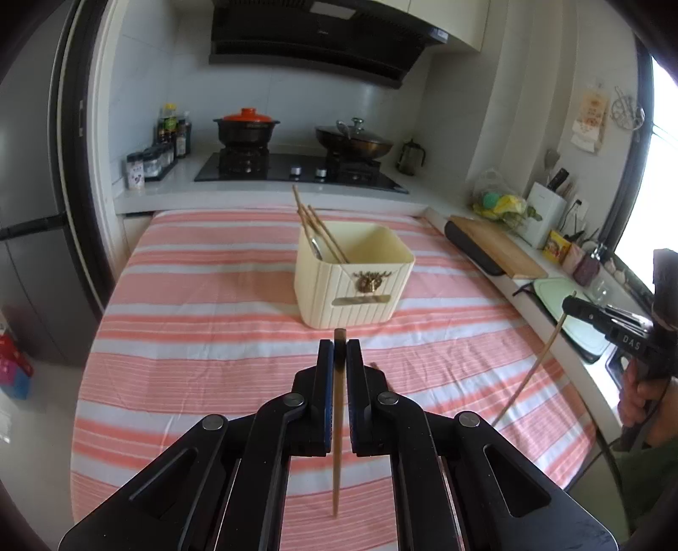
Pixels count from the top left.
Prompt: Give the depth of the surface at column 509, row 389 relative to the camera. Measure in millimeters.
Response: 355 mm or so.

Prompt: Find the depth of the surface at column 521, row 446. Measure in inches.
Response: The depth is 10 in.

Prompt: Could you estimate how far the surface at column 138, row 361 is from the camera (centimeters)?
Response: Approximately 28 cm.

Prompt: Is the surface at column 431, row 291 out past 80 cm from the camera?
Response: no

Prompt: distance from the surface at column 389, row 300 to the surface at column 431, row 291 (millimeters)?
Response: About 173 mm.

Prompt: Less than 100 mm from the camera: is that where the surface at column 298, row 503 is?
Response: no

